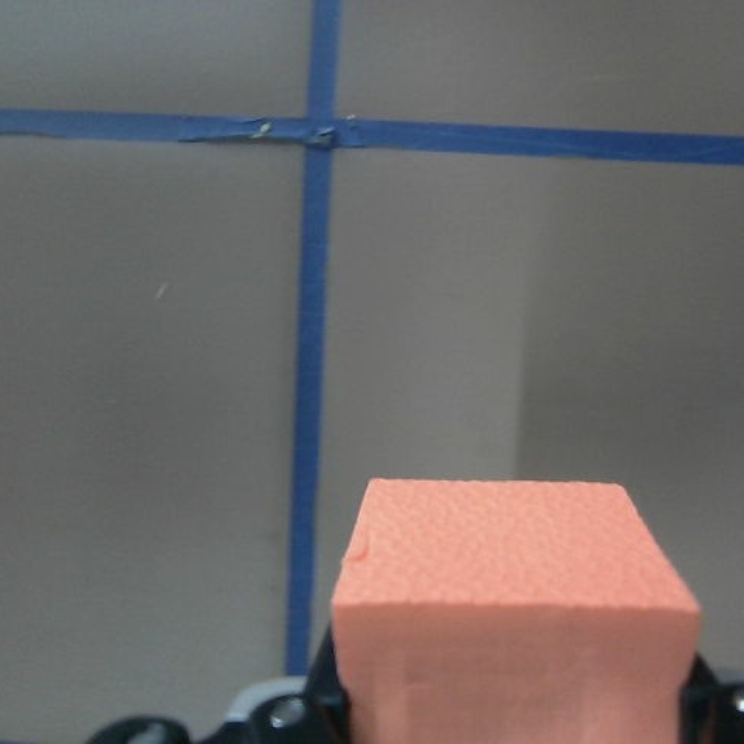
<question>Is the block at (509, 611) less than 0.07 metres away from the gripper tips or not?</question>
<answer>yep</answer>
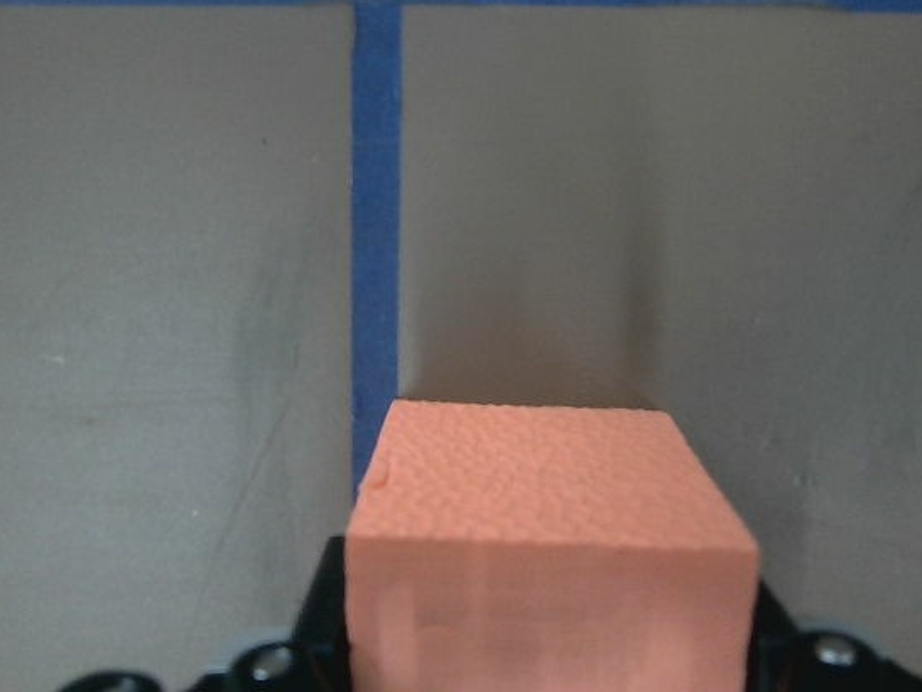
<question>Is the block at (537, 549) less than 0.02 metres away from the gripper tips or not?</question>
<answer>nope</answer>
